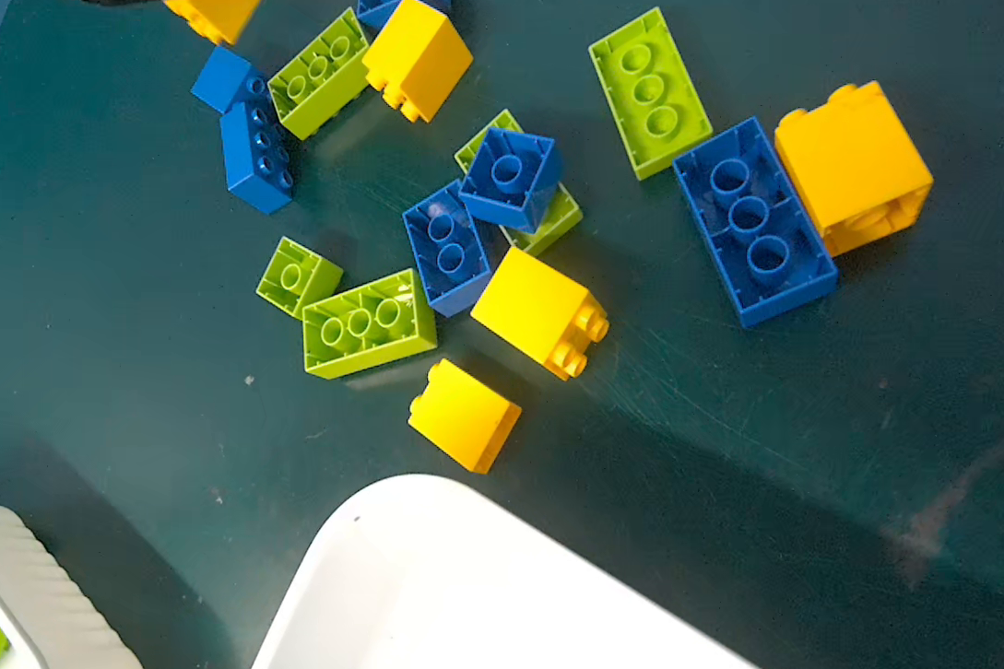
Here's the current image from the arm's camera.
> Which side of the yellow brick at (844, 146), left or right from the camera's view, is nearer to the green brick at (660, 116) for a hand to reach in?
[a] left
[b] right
a
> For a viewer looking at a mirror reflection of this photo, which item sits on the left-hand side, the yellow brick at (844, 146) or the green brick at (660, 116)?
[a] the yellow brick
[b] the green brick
a
